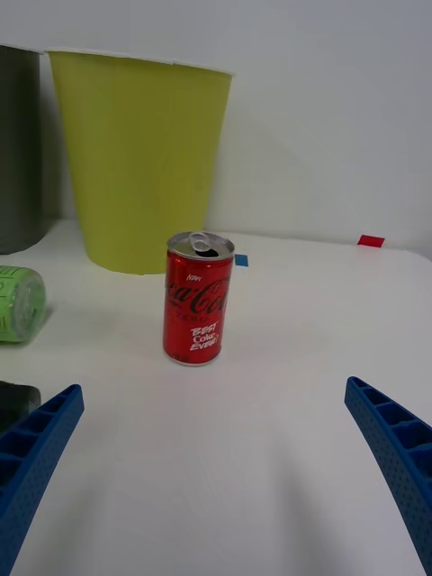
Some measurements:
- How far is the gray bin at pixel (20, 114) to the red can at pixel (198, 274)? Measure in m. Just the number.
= 0.309
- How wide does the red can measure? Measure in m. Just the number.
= 0.048
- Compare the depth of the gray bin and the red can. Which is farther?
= gray bin
